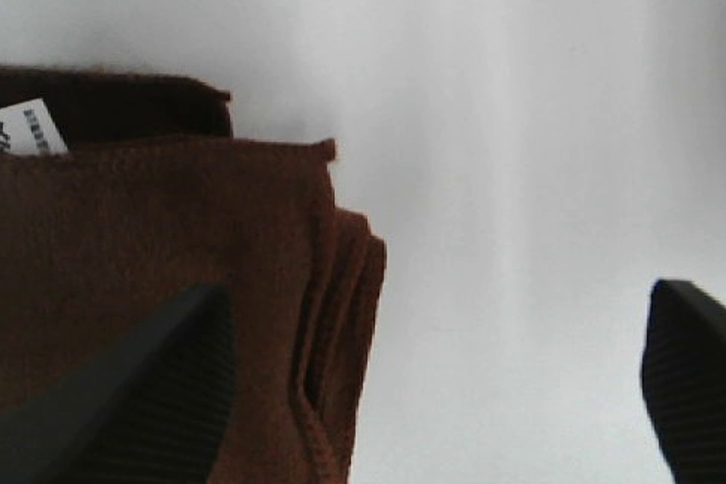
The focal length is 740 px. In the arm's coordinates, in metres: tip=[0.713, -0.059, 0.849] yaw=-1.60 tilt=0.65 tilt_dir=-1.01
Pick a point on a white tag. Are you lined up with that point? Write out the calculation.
White tag: pixel (20, 129)
Spot straight below the gripper: (264, 256)
Error right in the picture ≈ -0.053 m
Error up in the picture ≈ 0.031 m
Picture right, in the arm's axes = (cos(yaw), sin(yaw)) = (cos(-1.60), sin(-1.60)) = (-0.029, -1.000)
Picture up, in the arm's axes = (-sin(yaw), cos(yaw)) = (1.000, -0.029)
Move = error right × picture right + error up × picture up = -0.053 × (-0.029, -1.000) + 0.031 × (1.000, -0.029) = (0.033, 0.052) m
Target = tip + move = (0.713, -0.059) + (0.033, 0.052) = (0.746, -0.007) m
Distance to move = √(0.033² + 0.052²) = 0.062 m
Lined up (within 0.02 m)? 0.062 ≥ 0.02, so no
